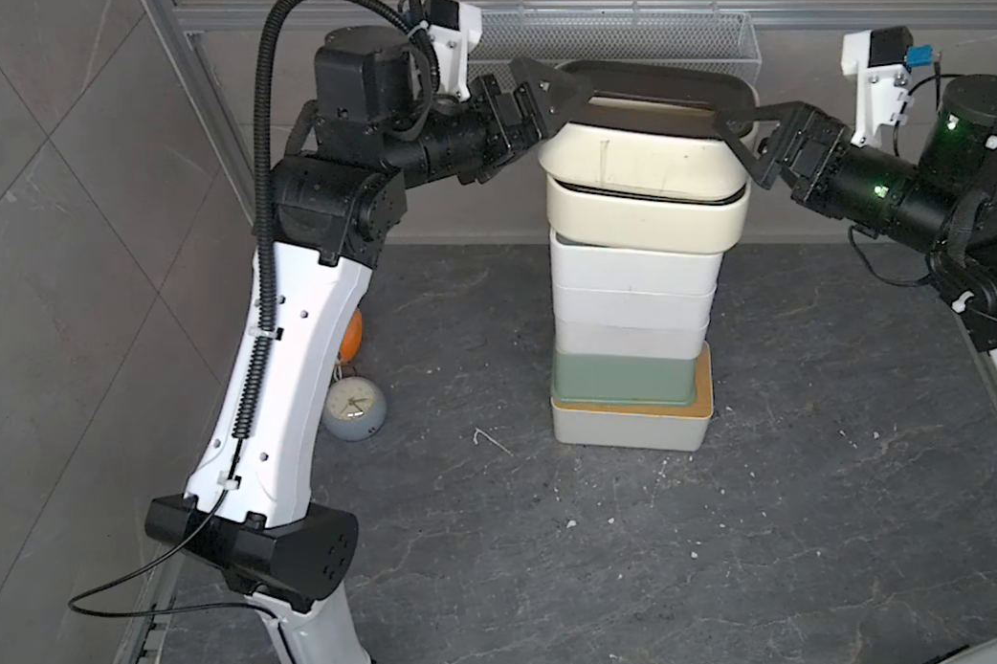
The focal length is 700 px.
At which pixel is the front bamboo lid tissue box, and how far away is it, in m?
(579, 309), 0.781 m
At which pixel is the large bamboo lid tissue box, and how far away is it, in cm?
(645, 427), 93.2 cm
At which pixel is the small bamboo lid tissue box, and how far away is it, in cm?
(598, 339), 82.7 cm
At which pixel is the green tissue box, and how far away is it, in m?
(577, 377), 0.885 m
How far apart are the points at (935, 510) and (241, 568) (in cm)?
85.1
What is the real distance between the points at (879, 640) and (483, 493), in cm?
51.6
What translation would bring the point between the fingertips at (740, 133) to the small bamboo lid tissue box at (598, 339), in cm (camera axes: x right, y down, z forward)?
-11.6, 19.1, 22.1
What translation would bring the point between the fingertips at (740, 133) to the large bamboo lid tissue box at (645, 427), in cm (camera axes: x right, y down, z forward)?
-5.1, 31.4, 32.5
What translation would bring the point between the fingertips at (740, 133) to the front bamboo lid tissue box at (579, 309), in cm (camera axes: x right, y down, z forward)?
-13.9, 15.5, 17.5
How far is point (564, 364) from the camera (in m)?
0.863
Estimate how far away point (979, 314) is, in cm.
44.4
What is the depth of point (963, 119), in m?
0.438
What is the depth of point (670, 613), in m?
0.839
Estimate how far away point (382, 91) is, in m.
0.483
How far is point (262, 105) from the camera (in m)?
0.461
